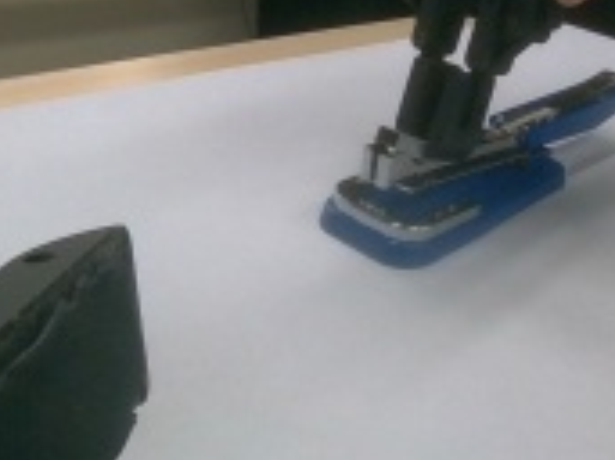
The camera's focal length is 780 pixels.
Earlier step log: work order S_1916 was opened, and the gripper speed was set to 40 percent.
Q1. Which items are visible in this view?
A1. A blue stapler, a black robotic gripper, a dark finger at the lower left and a white surface with a light wooden edge are visible.

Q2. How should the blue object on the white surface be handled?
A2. Grip it gently and keep it level.

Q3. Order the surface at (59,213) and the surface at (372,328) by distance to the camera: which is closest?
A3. The surface at (372,328).

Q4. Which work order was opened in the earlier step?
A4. The work order opened in the earlier step was S_1916.

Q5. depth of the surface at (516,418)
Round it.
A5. 24 cm.

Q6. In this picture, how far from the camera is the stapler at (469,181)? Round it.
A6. 35 cm.

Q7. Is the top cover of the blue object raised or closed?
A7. The top cover is raised.

